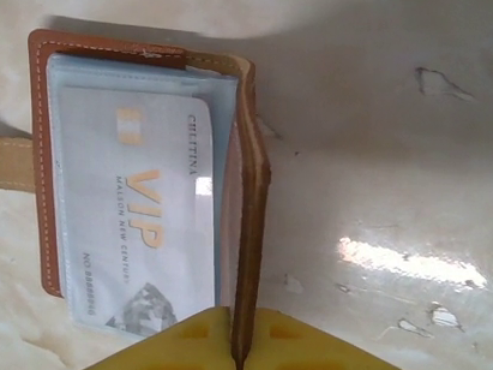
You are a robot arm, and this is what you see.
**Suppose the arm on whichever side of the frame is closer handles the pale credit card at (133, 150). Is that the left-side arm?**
yes

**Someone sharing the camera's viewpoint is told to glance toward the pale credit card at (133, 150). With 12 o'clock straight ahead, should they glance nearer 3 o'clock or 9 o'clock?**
9 o'clock

